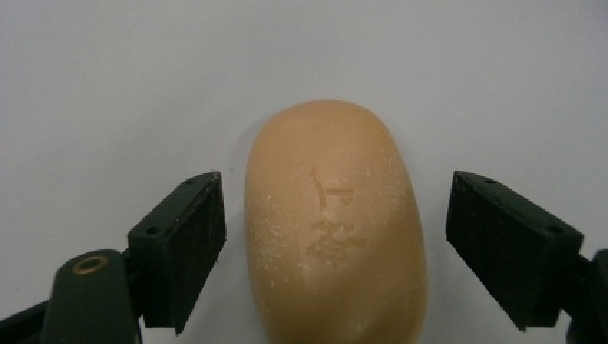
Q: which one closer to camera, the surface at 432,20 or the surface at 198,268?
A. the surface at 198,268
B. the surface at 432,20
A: A.
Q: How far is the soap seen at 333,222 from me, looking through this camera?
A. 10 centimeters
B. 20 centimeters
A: A.
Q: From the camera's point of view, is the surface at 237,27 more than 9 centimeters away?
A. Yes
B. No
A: A.
